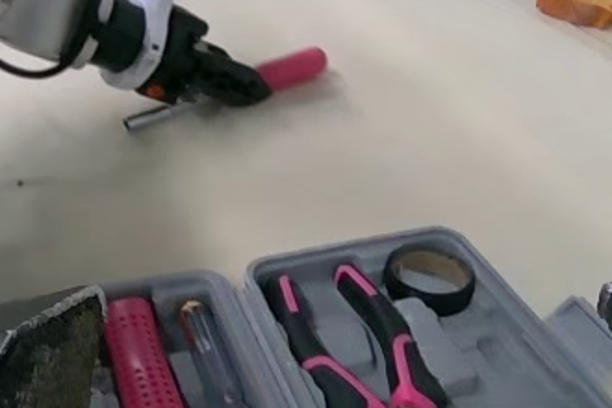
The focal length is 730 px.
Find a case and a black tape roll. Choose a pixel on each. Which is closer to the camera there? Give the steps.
Case: pixel (525, 377), depth ≈ 30.0 cm
Black tape roll: pixel (408, 260), depth ≈ 35.3 cm
Comparison: 30.0 < 35.3
Answer: case
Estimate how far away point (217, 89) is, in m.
0.492
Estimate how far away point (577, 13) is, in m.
0.668
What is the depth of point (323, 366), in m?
0.296
